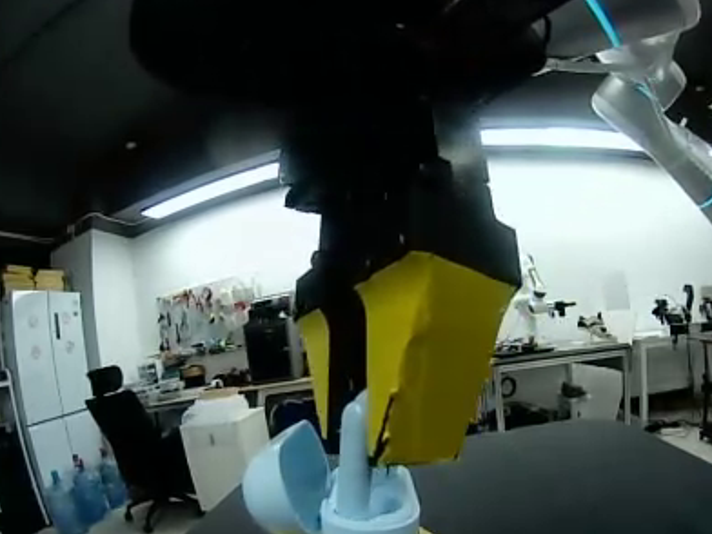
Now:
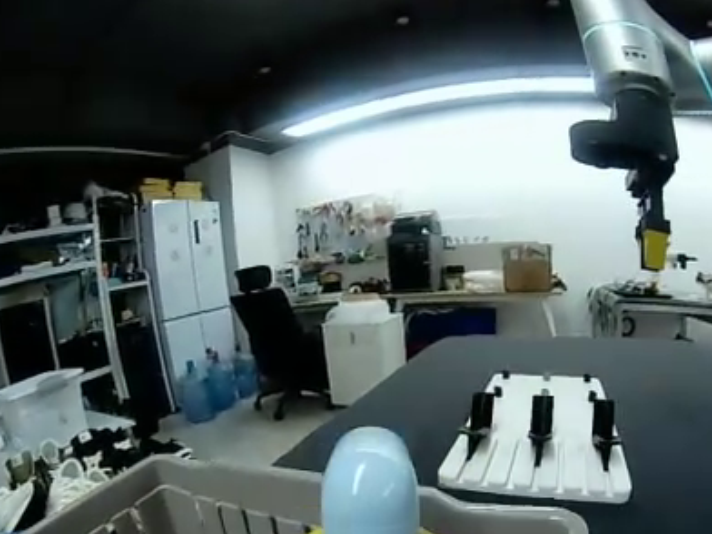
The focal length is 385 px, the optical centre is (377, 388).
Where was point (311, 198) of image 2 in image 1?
[172, 285]
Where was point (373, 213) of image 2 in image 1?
[232, 298]
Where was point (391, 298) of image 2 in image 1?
[252, 391]
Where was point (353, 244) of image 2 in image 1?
[213, 333]
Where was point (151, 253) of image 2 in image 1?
[12, 350]
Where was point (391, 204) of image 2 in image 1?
[250, 287]
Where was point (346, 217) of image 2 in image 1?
[205, 304]
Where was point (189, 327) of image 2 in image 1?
[55, 432]
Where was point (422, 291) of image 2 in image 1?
[282, 380]
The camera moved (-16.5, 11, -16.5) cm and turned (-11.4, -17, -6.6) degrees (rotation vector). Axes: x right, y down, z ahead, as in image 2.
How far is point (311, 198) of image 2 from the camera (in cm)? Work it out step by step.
Match in image 1: (172, 285)
Lens distortion: too large to triangulate
Depth by eye ≈ 363.0 cm
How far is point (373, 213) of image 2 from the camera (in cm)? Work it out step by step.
Match in image 1: (232, 298)
Lens distortion: too large to triangulate
Depth by eye ≈ 337.5 cm
